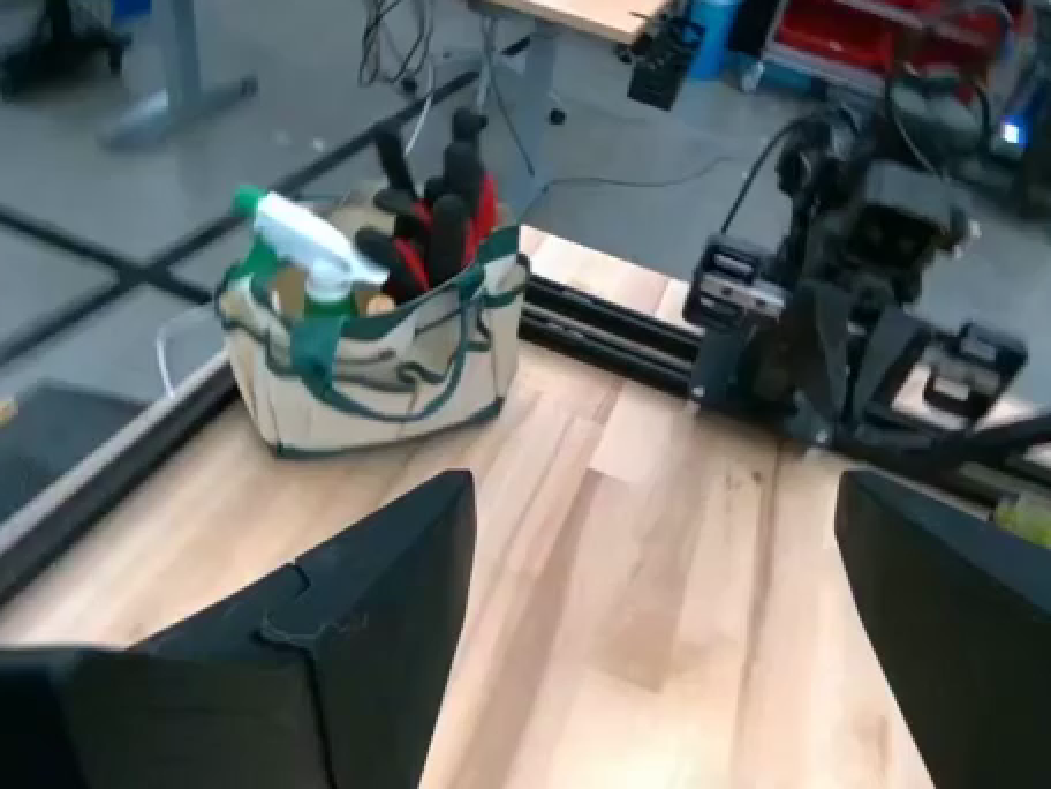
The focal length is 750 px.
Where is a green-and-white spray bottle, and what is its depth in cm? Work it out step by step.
Position in the image: (300, 236)
Opposite edges: (235, 194), (351, 295)
Apparent size = √((351 - 235)² + (295 - 194)²) = 154 px
Real size ≈ 8.4 cm
Depth = focal length × real size / apparent size = 750 × 8.4 / 154 = 40.9 cm
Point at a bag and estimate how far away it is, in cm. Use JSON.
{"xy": [351, 381], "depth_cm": 43.5}
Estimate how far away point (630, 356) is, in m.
0.655
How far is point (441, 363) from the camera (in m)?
0.472
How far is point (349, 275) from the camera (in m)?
0.441
